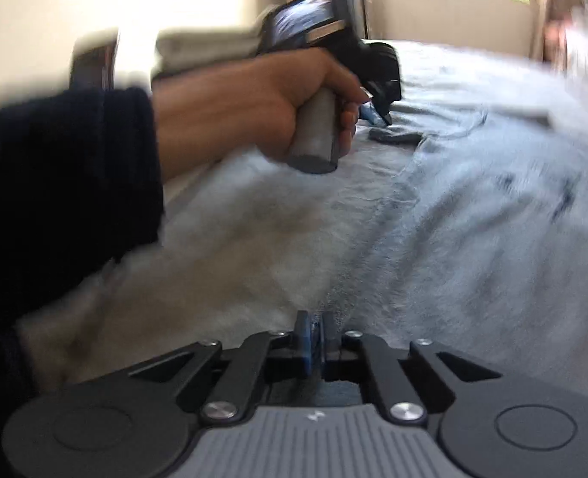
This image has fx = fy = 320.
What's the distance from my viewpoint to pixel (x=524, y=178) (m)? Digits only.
0.257
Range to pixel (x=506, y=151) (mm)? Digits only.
304
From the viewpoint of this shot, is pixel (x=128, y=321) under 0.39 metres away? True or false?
True.
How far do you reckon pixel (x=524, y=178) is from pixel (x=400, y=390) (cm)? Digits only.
30.0
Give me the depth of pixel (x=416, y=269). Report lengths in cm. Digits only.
18.7
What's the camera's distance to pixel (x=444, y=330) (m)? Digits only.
0.151
